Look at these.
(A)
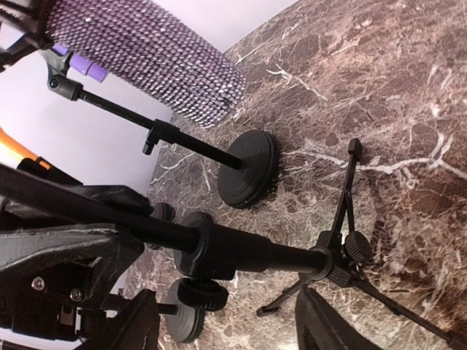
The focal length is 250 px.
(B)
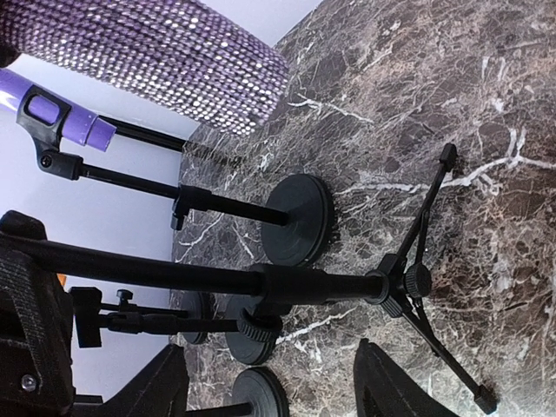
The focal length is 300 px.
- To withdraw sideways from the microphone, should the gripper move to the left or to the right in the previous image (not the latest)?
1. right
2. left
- 1. right
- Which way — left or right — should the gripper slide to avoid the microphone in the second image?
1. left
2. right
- 2. right
